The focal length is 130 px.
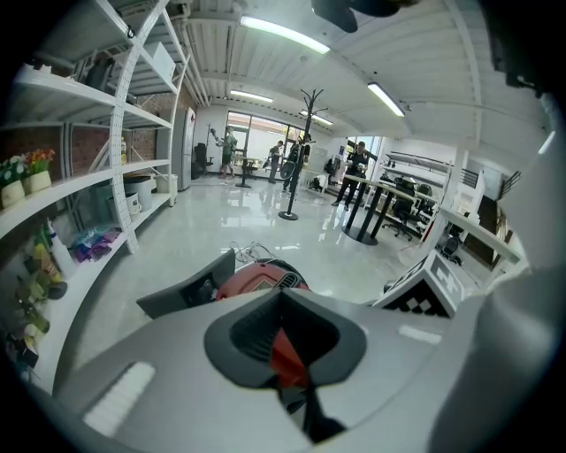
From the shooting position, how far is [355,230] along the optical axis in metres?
1.809

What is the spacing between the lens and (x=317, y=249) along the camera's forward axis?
1.205m

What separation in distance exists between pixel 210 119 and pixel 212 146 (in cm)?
88.4

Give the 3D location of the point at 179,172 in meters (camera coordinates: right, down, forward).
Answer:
(-1.721, -0.955, 1.848)

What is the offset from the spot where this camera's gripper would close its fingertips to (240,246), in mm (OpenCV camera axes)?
(-330, 90, 916)

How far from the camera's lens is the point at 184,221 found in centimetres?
117.5

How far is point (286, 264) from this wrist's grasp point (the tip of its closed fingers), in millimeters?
803

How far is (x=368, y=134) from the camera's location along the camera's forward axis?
364.4cm

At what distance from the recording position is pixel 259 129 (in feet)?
12.656

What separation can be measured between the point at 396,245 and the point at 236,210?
2406mm

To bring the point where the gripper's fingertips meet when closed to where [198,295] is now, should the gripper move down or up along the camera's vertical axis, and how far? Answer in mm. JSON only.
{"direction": "down", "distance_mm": 93}

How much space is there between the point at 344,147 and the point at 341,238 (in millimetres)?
5502

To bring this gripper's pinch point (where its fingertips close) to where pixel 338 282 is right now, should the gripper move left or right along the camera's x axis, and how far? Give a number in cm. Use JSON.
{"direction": "right", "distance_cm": 38.5}

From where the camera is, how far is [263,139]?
13.345 feet

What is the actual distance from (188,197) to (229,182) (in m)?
1.725

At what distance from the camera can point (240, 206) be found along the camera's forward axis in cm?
184.2

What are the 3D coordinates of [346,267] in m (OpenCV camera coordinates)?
(0.535, 0.327, 1.025)

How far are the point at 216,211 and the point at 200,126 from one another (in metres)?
3.965

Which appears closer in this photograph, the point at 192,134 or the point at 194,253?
the point at 194,253

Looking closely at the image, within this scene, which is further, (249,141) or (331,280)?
(249,141)

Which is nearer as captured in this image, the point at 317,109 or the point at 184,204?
the point at 184,204

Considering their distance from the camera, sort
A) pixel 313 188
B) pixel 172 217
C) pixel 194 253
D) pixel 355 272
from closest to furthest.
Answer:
pixel 194 253 < pixel 355 272 < pixel 172 217 < pixel 313 188

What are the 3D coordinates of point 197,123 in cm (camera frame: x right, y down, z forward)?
(-268.1, -335.5, 319.8)

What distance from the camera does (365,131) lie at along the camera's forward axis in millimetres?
3659

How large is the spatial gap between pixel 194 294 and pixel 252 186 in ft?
11.343

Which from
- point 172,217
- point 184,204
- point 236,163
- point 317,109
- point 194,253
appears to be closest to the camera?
point 194,253

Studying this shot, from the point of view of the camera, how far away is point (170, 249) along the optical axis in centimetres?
80.0
